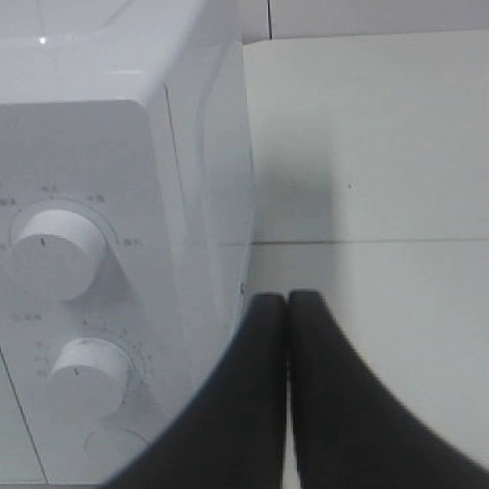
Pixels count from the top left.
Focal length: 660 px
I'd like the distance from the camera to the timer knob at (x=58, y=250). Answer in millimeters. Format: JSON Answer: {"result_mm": 270}
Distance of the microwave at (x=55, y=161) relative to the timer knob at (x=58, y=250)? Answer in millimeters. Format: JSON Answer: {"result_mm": 37}
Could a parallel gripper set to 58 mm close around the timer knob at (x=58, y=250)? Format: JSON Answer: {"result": true}
